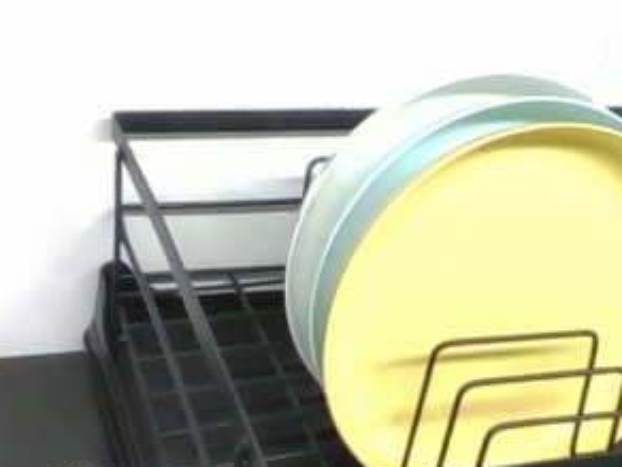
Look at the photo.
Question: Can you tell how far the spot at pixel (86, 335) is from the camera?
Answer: About 75.4 centimetres.

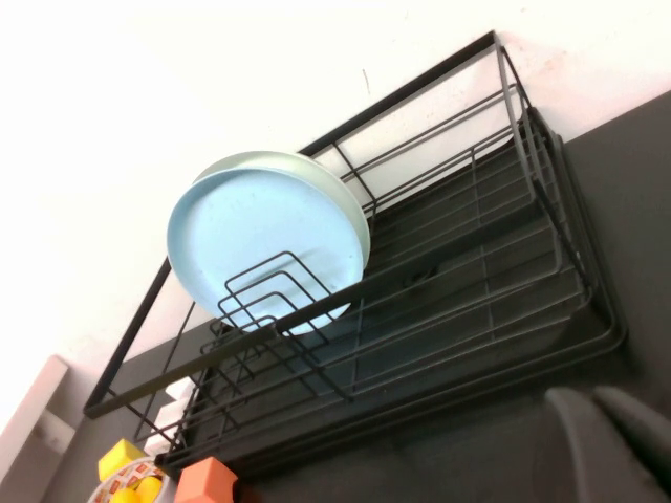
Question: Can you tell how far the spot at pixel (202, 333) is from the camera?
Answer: About 80.6 centimetres.

